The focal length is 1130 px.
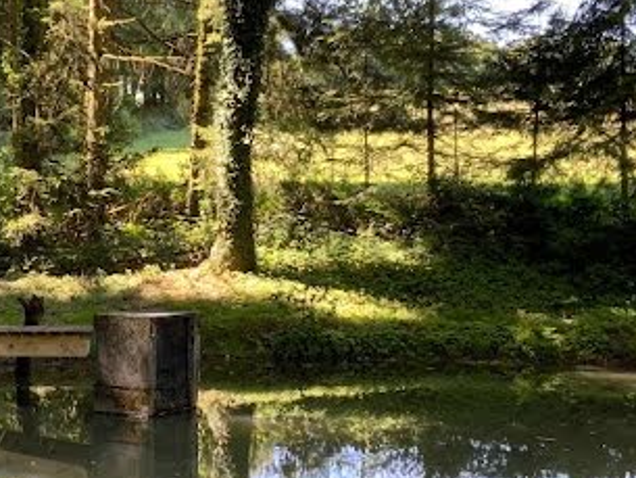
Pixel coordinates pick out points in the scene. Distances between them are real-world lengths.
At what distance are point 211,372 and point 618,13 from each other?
1002cm

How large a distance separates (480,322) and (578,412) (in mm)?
3564

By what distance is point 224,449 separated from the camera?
34.4 ft

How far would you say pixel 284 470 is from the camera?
987 centimetres

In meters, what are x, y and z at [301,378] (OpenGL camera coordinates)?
(-0.23, -1.76, -14.33)

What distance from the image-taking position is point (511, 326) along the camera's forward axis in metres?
16.1

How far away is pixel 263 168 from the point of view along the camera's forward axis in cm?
1973

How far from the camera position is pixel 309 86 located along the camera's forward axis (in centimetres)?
2022

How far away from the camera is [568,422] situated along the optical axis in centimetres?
1223

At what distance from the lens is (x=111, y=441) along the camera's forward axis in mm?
10769

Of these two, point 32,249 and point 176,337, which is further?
point 32,249

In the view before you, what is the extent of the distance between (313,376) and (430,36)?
8.37 meters

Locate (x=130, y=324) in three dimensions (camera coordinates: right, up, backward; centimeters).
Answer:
(-194, -88, -1152)

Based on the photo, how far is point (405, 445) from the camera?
11.1 meters

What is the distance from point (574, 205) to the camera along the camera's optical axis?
20.6m

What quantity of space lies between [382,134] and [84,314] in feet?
26.5

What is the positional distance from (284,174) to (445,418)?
8.45 metres

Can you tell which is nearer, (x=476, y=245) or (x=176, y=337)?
(x=176, y=337)

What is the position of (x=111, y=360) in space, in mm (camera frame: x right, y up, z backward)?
(-2159, -1263, -11648)

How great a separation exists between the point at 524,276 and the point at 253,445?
9.32m
